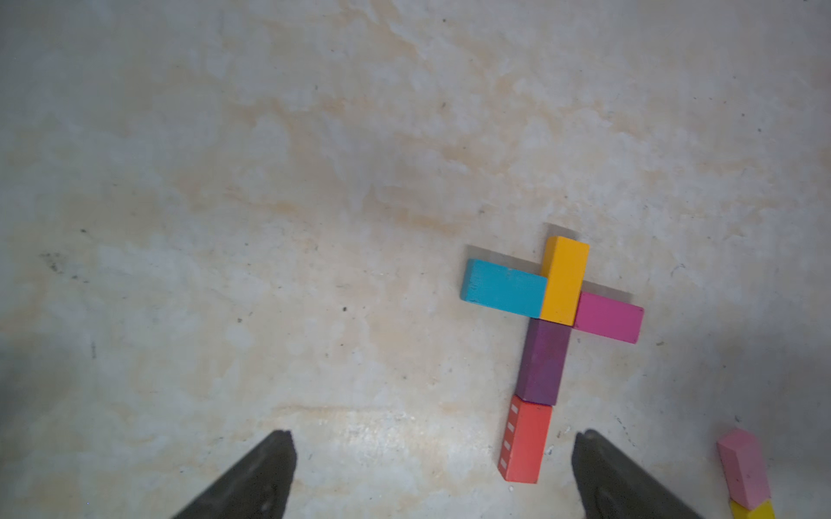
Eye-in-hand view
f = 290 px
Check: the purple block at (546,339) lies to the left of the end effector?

no

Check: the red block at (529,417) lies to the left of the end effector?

no

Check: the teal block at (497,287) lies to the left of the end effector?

no

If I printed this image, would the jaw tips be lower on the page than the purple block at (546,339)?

yes

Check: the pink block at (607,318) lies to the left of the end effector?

no

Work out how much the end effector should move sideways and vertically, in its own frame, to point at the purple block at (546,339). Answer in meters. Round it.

right by 0.09 meters and down by 0.05 meters

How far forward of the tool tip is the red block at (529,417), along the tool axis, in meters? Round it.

0.09 meters

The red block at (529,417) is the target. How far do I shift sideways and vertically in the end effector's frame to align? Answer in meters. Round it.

right by 0.08 meters and down by 0.10 meters

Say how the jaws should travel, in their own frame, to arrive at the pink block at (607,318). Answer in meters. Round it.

right by 0.14 meters, down by 0.04 meters and forward by 0.12 meters

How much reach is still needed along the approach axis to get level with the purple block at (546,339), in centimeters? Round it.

11 centimeters

